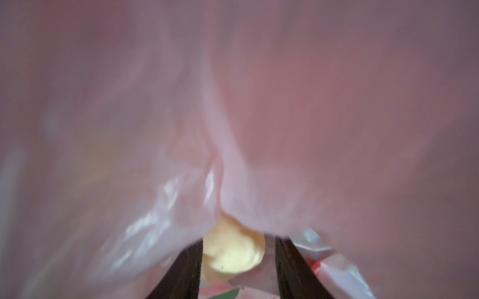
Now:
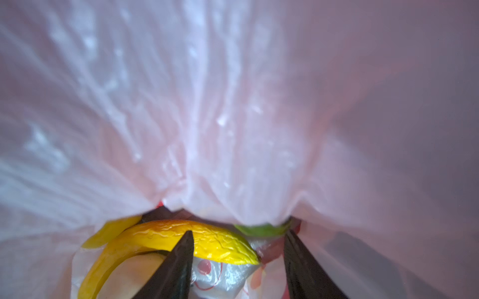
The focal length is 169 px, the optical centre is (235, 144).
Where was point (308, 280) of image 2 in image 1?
on the gripper
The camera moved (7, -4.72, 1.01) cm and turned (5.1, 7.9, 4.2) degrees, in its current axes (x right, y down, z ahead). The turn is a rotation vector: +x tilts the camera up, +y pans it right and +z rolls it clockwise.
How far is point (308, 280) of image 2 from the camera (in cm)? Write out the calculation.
In image 1: it moves with the camera, so can't triangulate
Depth by eye ≈ 6.3 cm
